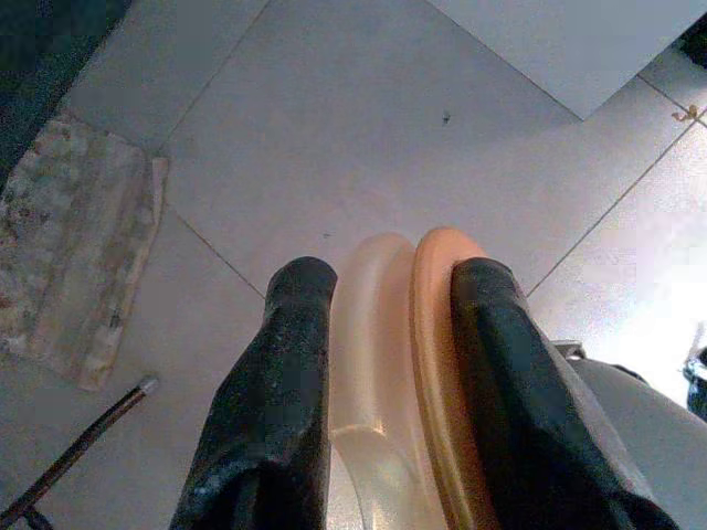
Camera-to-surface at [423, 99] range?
65.2 cm

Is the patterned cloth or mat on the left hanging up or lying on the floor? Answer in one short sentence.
It is lying on the floor.

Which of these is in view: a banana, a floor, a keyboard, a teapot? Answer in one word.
Floor

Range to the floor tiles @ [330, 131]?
68.5 cm

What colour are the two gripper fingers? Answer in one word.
Black

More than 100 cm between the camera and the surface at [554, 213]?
no

